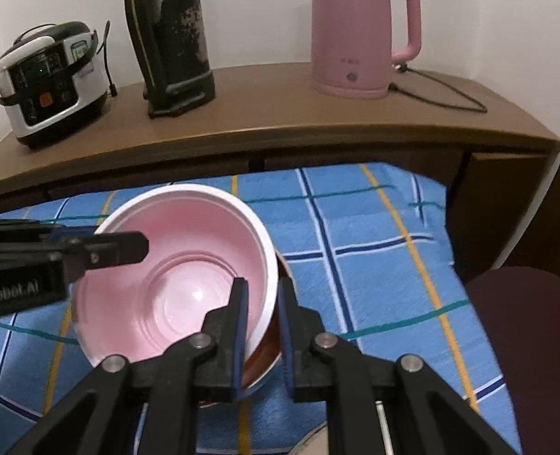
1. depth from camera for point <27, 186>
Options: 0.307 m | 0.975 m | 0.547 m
0.307 m
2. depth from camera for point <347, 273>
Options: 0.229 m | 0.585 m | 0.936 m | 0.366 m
0.229 m
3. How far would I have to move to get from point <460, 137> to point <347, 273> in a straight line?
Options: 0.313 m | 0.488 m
0.313 m
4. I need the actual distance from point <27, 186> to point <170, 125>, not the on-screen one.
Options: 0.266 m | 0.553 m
0.266 m
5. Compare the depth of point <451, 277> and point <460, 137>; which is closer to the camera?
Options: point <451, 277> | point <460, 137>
point <451, 277>
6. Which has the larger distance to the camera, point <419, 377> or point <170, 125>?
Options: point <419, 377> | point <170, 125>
point <170, 125>
